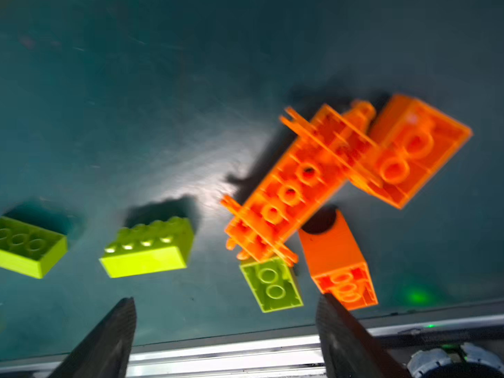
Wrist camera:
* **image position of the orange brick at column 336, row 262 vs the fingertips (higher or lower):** Higher.
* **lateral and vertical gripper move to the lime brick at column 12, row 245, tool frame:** Left: 16.6 cm, down: 4.5 cm.
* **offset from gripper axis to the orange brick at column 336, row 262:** Right: 7.5 cm, down: 2.0 cm.
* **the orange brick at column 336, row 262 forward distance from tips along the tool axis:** 4.3 cm.
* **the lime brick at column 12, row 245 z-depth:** 19.0 cm.
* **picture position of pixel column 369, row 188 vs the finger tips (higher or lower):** Higher.
